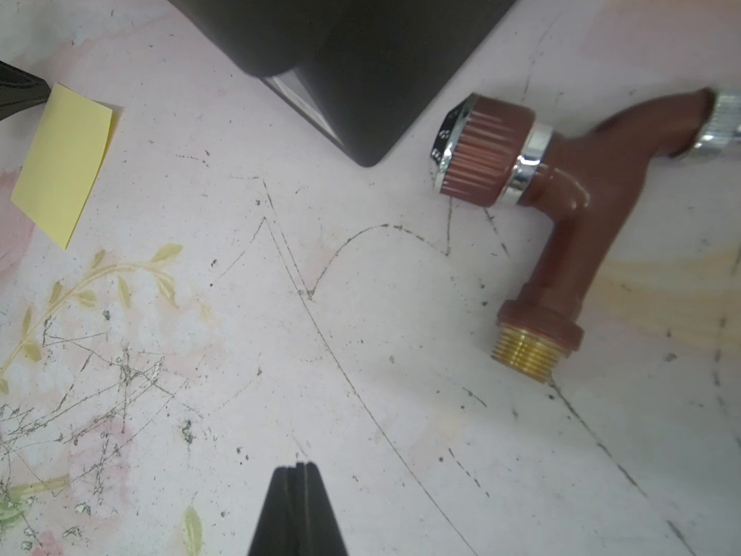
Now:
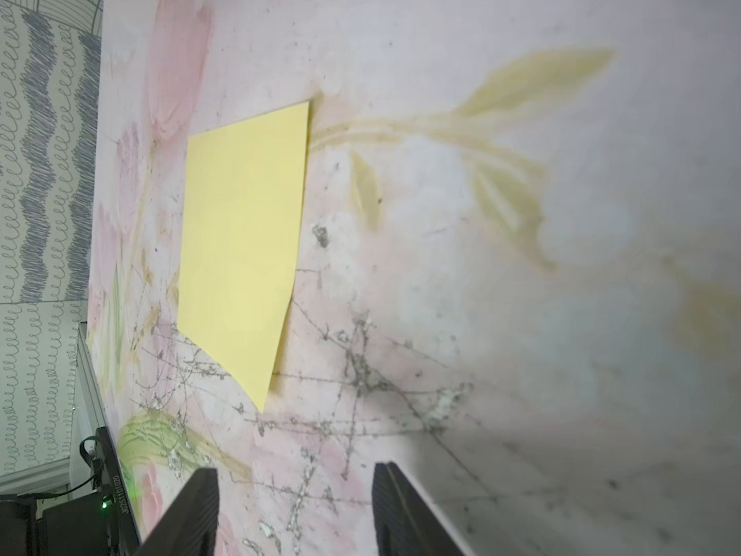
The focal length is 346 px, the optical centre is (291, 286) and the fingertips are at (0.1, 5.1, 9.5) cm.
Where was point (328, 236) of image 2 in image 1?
[110, 314]
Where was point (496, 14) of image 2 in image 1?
[158, 230]
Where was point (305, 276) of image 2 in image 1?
[99, 337]
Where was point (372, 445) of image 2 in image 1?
[134, 405]
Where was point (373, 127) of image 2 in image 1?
[125, 265]
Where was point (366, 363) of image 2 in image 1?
[129, 368]
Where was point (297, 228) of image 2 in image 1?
[95, 313]
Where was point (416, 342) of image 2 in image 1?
[146, 349]
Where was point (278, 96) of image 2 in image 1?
[82, 251]
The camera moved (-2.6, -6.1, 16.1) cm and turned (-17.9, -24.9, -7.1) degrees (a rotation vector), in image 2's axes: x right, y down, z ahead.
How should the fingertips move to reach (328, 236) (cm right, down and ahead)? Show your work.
Same point in image 1: (110, 314)
Lens distortion: small
With the camera's turn undone = (110, 314) rotated by (17.9, 24.9, 7.1) degrees = (277, 194)
Parallax in x = 277 - 328 = -51 px
Pixels from centre = 277 - 291 = -14 px
Depth = (focal length * move right - pixels from centre * move ahead) / parallax = (346 * (-2.6) - (-14) * 16.1) / (-51) = (-899.6 - (-225.4)) / (-51) = -674.2 / (-51) = 13.2 cm
Right of the camera = (x - centre x) * depth / focal length = (328 - 291) * 13.2 / 346 = 1.4 cm
Down from the camera = (y - centre y) * depth / focal length = (236 - 286) * 13.2 / 346 = -1.9 cm
From the fingertips = (right, down, depth) - fingertips = (1.4, -1.9, 13.2) - (0.1, 5.1, 9.5) = (1.3, -7.0, 3.7) cm
Between the fingers? no
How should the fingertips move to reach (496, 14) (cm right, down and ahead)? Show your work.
Same point in image 1: (158, 230)
Lens distortion: small
With the camera's turn undone = (158, 230) rotated by (17.9, 24.9, 7.1) degrees = (325, 108)
Parallax in x = 325 - 496 = -171 px
Pixels from centre = 325 - 291 = 34 px
Depth = (focal length * move right - pixels from centre * move ahead) / parallax = (346 * (-2.6) - 34 * 16.1) / (-171) = (-899.6 - 547.4) / (-171) = -1447 / (-171) = 8.5 cm
Right of the camera: about 5.1 cm
Down from the camera: about -6.2 cm
From the fingertips = (right, down, depth) - fingertips = (5.1, -6.2, 8.5) - (0.1, 5.1, 9.5) = (5.0, -11.3, -1.0) cm
Between the fingers? no
